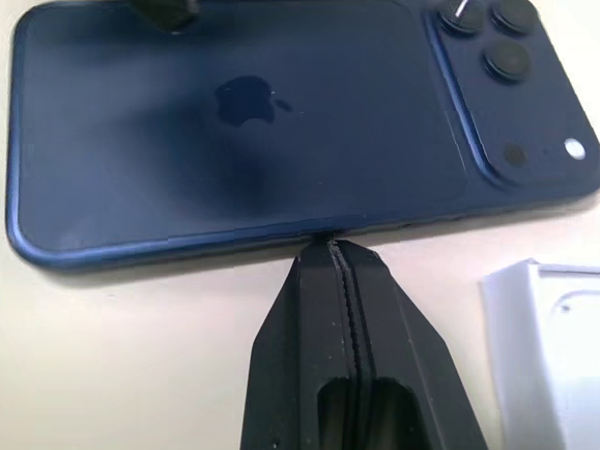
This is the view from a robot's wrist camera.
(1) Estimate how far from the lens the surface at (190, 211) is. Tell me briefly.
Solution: Maybe 90 millimeters.
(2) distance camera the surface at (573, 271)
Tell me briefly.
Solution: Around 96 millimeters.
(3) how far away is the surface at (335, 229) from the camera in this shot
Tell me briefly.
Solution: I'd say 96 millimeters.
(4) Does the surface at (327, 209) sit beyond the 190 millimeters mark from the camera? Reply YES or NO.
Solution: NO
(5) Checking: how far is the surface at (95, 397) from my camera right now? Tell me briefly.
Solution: It's roughly 84 millimeters from the lens.
